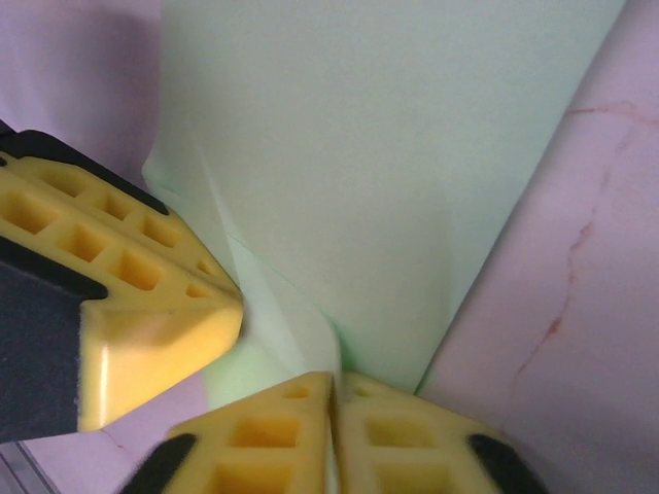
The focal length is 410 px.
farther from camera: the surface at column 296, row 249 or the surface at column 272, row 398?

The surface at column 296, row 249 is the farther one.

What depth does the camera see the surface at column 450, row 393 at (metres)?

It's 0.080 m away.

How far is the surface at column 519, row 206 from me, looking through this camera (metres)?

Close to 0.068 m.

Find the distance between the surface at column 381, row 47 and the camera. Answer in metres.

It's about 0.077 m away.

What's the range from the camera to the surface at column 330, row 344 (metres)?

I'd estimate 0.093 m.

how far away is the surface at column 522, row 137 from the camera in this shot
Answer in metres.

That's 0.066 m.

Could you work out the distance between the surface at column 522, row 137 and the surface at column 296, row 249 (metres)?

~0.053 m

